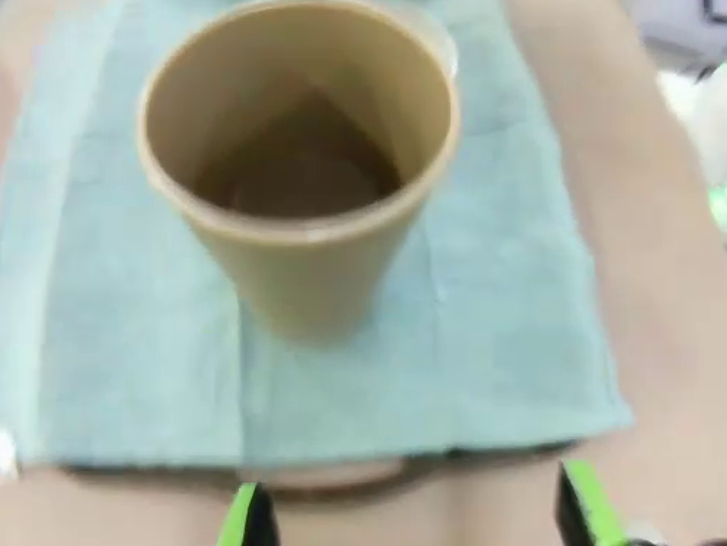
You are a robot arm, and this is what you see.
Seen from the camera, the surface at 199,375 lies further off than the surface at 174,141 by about 10.5 centimeters.
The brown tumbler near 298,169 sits 22.1 centimeters from the camera.
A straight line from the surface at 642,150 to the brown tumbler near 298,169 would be 27.3 centimeters long.
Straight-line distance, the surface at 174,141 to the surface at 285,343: 14.0 centimeters.
